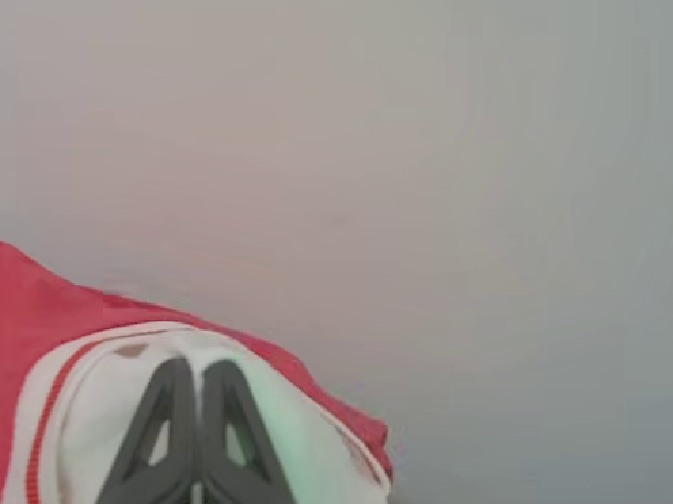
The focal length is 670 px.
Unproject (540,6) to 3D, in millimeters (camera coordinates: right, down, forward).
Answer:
(86, -106, 314)

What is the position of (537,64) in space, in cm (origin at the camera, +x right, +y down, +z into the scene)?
(8.9, -8.5, 33.0)

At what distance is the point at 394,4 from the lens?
322 millimetres

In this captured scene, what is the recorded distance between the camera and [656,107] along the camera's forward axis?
0.334 meters

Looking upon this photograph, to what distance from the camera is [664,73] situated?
325 millimetres

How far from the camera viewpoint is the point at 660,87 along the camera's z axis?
32.9 centimetres

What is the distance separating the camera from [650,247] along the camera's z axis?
380 mm

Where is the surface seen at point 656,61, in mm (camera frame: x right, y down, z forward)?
(134, -82, 322)

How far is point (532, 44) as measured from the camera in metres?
0.325

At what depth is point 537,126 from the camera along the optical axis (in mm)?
349

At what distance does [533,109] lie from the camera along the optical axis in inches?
13.53

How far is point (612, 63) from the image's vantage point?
0.325 m
